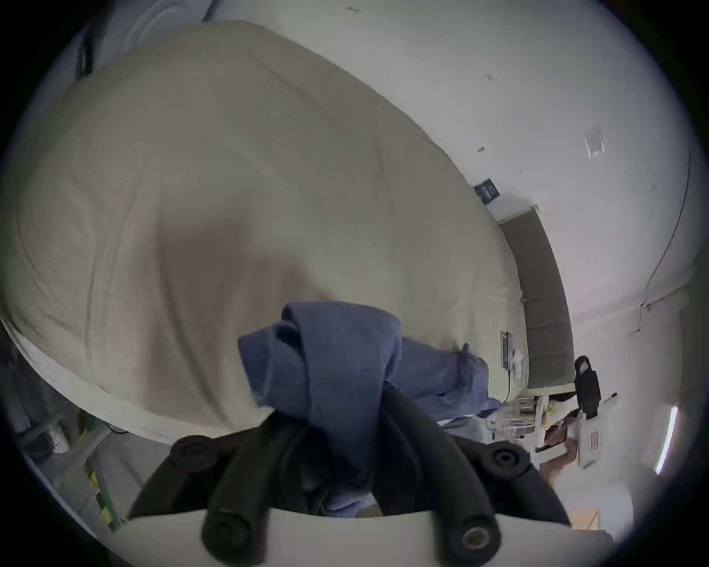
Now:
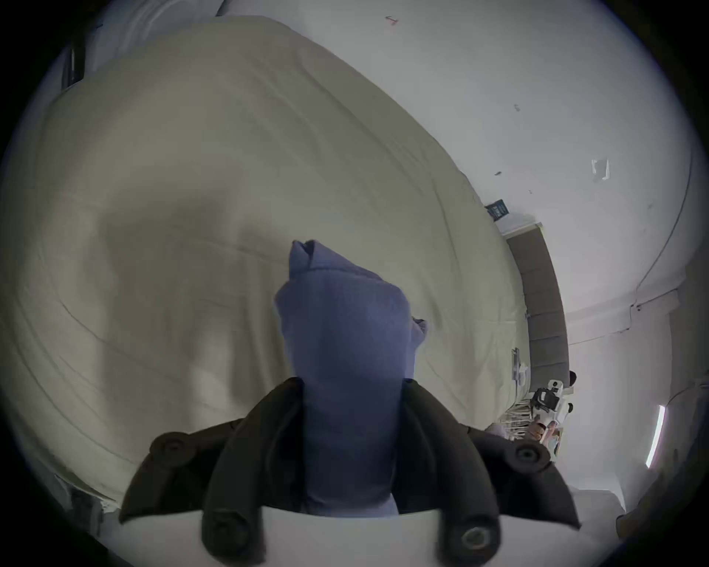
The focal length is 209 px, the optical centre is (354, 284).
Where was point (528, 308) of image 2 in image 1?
[525, 293]
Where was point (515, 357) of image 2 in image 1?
[506, 341]
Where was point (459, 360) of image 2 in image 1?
[369, 281]
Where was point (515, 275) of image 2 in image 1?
[508, 257]
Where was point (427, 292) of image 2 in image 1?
[310, 187]
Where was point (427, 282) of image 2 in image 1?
[314, 180]
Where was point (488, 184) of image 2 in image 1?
[471, 161]
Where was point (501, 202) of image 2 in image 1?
[489, 182]
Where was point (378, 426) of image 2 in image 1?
on the gripper
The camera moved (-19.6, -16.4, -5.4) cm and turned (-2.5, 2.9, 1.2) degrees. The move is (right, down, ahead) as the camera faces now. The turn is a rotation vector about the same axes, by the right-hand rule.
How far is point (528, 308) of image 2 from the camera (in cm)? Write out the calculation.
In image 1: (525, 293)
Lens distortion: too large to triangulate
Estimated depth ≈ 105.4 cm
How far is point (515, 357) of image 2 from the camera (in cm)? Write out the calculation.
In image 1: (506, 341)
Lens distortion: too large to triangulate
Estimated depth ≈ 78.6 cm
